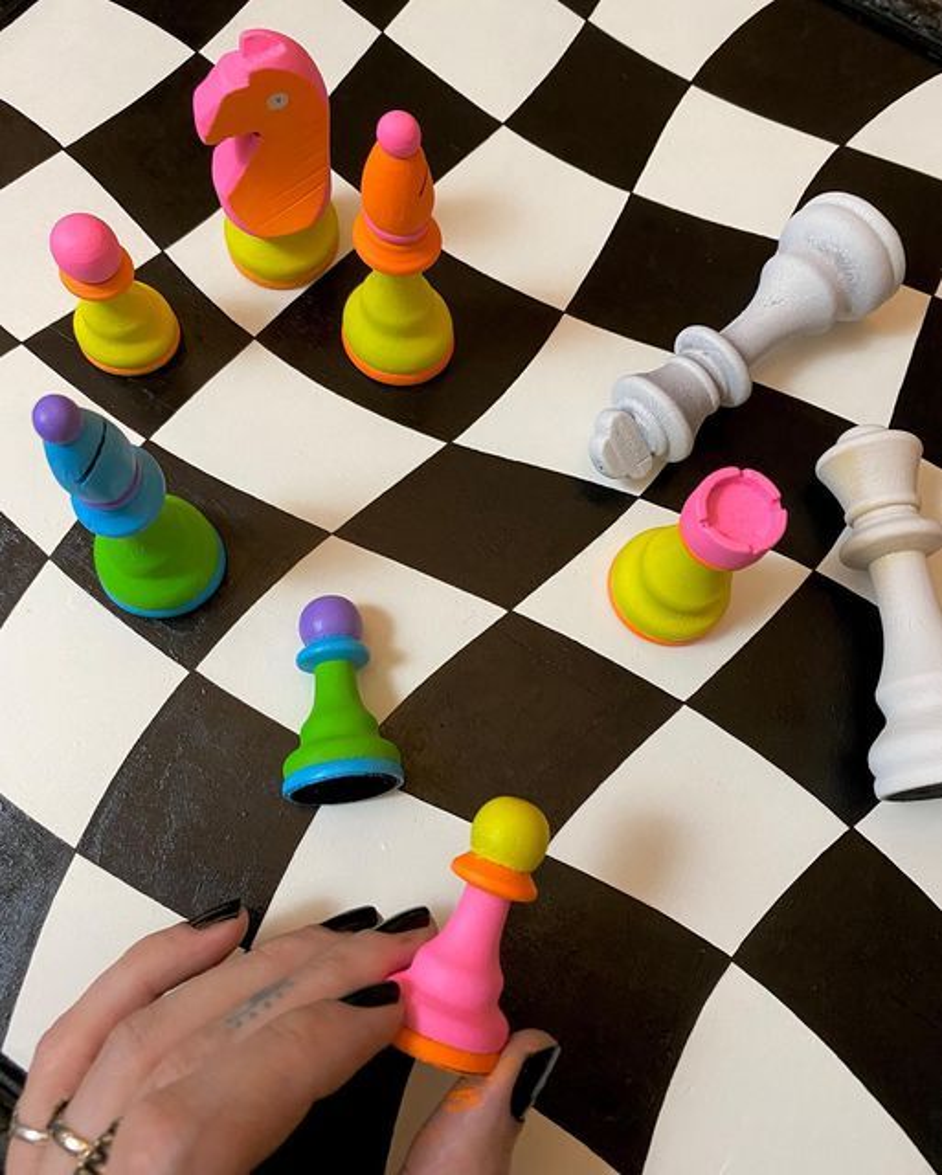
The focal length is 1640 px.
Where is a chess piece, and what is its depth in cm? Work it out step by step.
Location: (781, 307)
Edges: (597, 469), (884, 219)
Apparent span = √((884 - 597)² + (469 - 219)²) = 381 px
Real span ≈ 9.7 cm
Distance = focal length × real span / apparent span = 1640 × 9.7 / 381 = 41.8 cm
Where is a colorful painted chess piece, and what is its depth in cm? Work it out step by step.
Location: (397, 265)
Edges: (397, 111), (397, 382)
Apparent span = 382 - 111 = 271 px
Real span ≈ 6.8 cm
Distance = focal length × real span / apparent span = 1640 × 6.8 / 271 = 41.2 cm
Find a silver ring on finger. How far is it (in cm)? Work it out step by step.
Location: (83, 1146)
Edges: (50, 1122), (107, 1161)
Apparent span = √((107 - 50)² + (1161 - 1122)²) = 69 px
Real span ≈ 1.4 cm
Distance = focal length × real span / apparent span = 1640 × 1.4 / 69 = 33.3 cm
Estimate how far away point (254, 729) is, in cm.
39.5
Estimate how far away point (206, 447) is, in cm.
42.4
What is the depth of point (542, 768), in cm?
39.3
